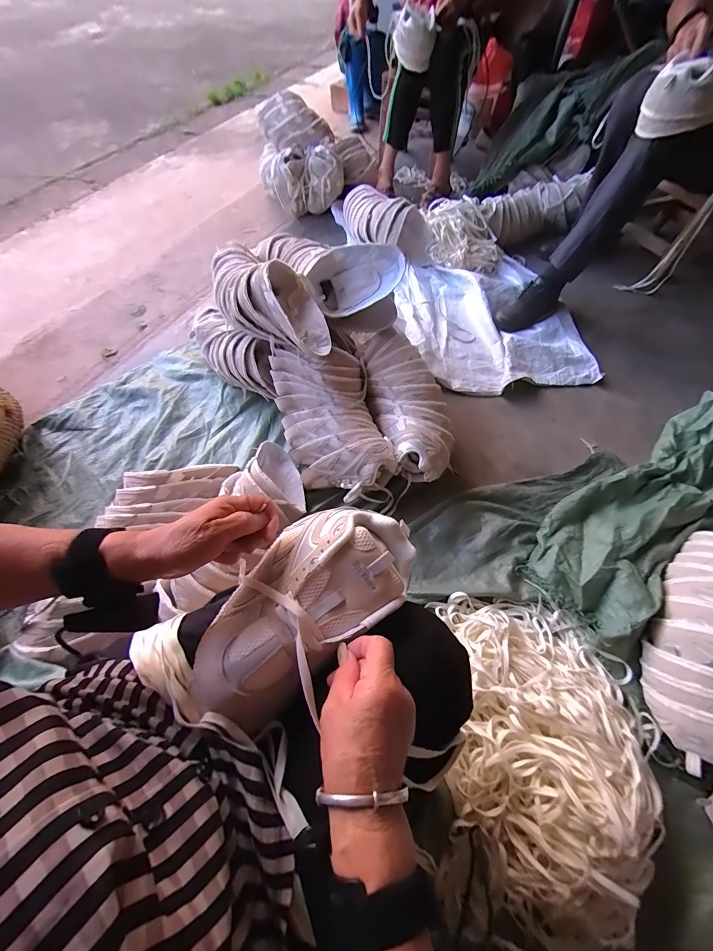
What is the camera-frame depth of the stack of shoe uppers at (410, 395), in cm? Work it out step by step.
Edge pixels: (381, 330), (432, 481)
Actual size across the line of sight ~ 38.9 cm
Size in pixels = sqrt((432 - 381)**2 + (481 - 330)**2) = 159 px
Focal length ~ 350 px
Depth = focal length * actual size / size in pixels = 350 * 38.9 / 159 = 85.6 cm
